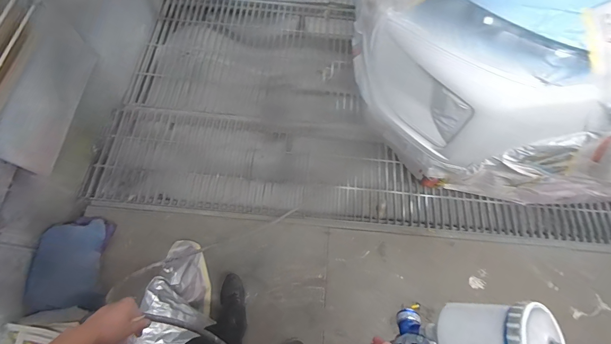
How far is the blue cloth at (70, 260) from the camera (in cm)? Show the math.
Opposite edges: (65, 223), (65, 308)
True size ≈ 38.8 cm
Apparent size = 308 - 223 = 85 px
Focal length ≈ 300 px
Distance = focal length · true size / apparent size = 300 · 38.8 / 85 = 136.9 cm
